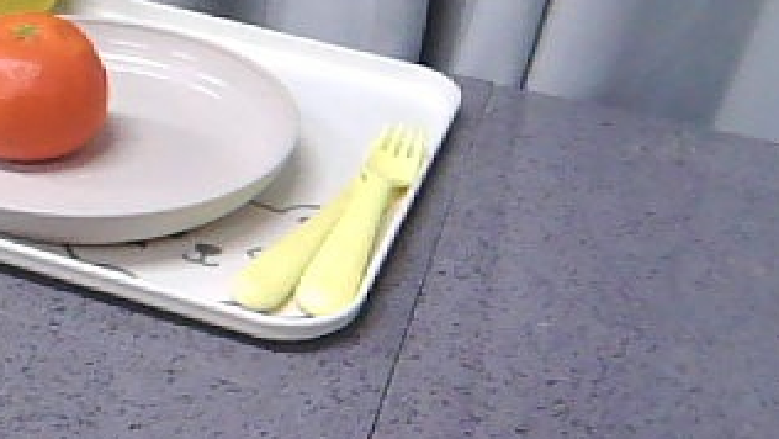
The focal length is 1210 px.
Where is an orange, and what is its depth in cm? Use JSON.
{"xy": [23, 75], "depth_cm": 50.6}
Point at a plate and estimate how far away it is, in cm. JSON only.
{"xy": [198, 136], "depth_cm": 58.5}
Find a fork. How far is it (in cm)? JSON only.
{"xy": [329, 284], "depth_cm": 46.9}
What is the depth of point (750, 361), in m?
0.480
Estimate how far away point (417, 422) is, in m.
0.424
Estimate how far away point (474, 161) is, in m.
0.600
